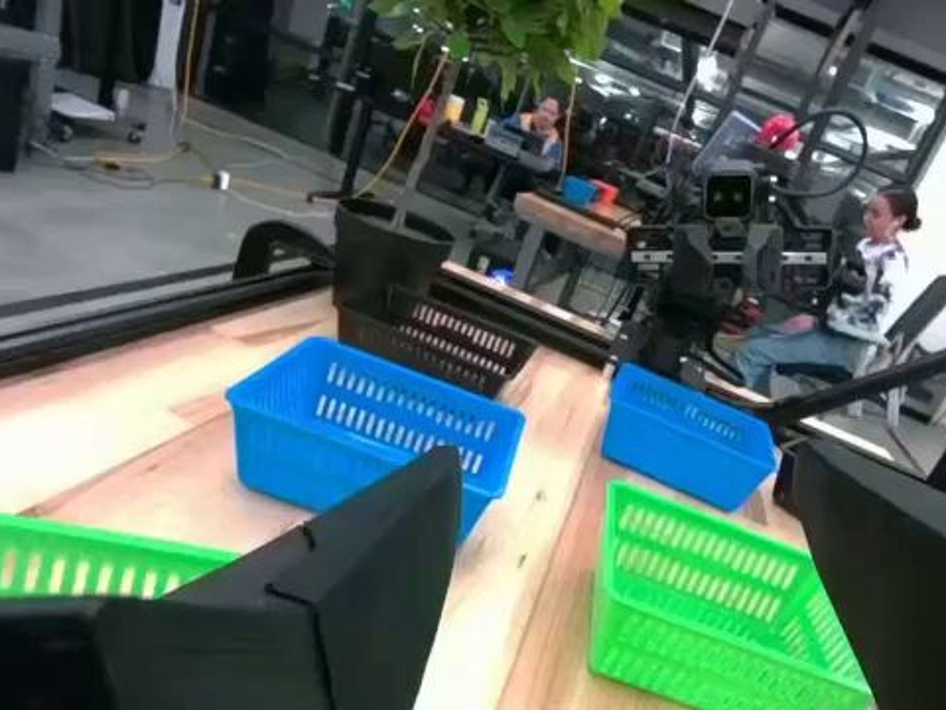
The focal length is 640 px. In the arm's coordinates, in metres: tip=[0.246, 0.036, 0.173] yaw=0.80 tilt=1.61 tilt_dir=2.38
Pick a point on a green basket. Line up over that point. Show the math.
Green basket: at (696, 651)
Where the gripper would land: below the picture
Offset right in the picture ≈ 0.113 m
Offset up in the picture ≈ 0.152 m
Picture right, in the arm's axes = (cos(yaw), sin(yaw)) = (cos(0.80), sin(0.80)) = (0.697, 0.717)
Picture up, in the arm's axes = (-sin(yaw), cos(yaw)) = (-0.717, 0.697)
Move = offset right × picture right + offset up × picture up = 0.113 × (0.697, 0.717) + 0.152 × (-0.717, 0.697) = (-0.030, 0.187) m
Target = tip + move = (0.246, 0.036) + (-0.030, 0.187) = (0.216, 0.223) m
Length of the move = √((-0.030)² + 0.187²) = 0.189 m
Lined up already (within 0.02 m)? 0.189 ≥ 0.02, so no
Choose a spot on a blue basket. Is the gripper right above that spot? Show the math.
Blue basket: at (678, 436)
Where the gripper would land: below the picture
Offset right in the picture ≈ 0.142 m
Offset up in the picture ≈ 0.400 m
Picture right, in the arm's axes = (cos(yaw), sin(yaw)) = (cos(0.80), sin(0.80)) = (0.697, 0.717)
Picture up, in the arm's axes = (-sin(yaw), cos(yaw)) = (-0.717, 0.697)
Move = offset right × picture right + offset up × picture up = 0.142 × (0.697, 0.717) + 0.400 × (-0.717, 0.697) = (-0.188, 0.381) m
Target = tip + move = (0.246, 0.036) + (-0.188, 0.381) = (0.058, 0.417) m
Length of the move = √((-0.188)² + 0.381²) = 0.425 m
Lined up (within 0.02 m)? 0.425 ≥ 0.02, so no
